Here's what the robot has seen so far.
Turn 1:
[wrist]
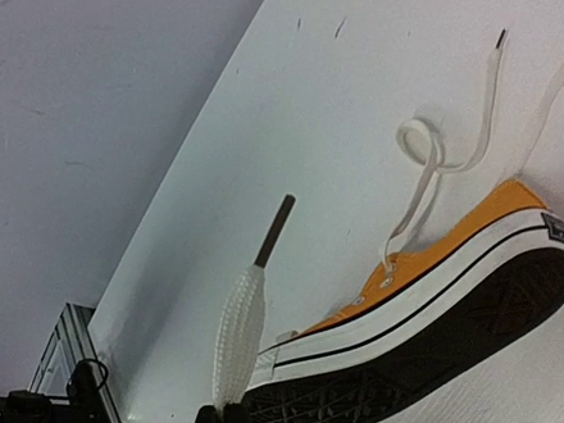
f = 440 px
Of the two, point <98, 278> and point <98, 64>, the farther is point <98, 278>.
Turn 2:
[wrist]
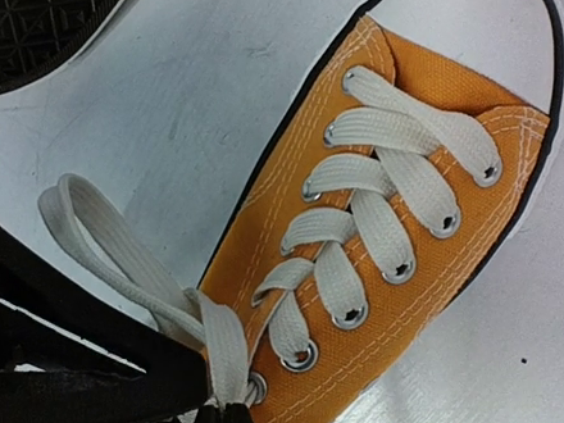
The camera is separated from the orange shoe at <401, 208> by 0.107 metres.
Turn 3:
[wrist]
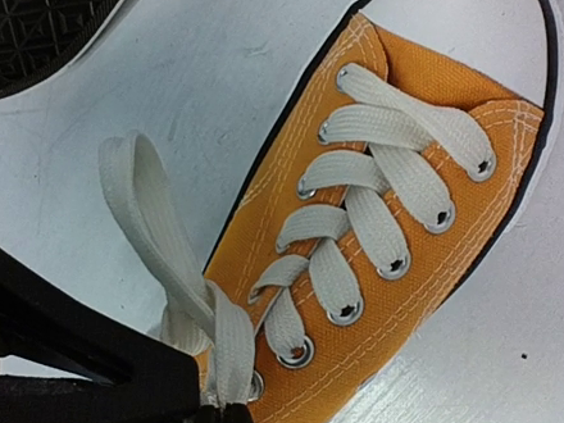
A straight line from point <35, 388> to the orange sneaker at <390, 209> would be 0.090 metres long.
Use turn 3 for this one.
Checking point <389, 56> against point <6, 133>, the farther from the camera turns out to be point <6, 133>.
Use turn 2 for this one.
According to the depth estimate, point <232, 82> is 0.187 metres from the camera.
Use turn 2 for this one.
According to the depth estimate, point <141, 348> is 0.108 metres from the camera.
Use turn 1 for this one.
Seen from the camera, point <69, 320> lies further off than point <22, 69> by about 0.187 metres.
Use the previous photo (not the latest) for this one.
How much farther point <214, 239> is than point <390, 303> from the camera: 0.080 metres.
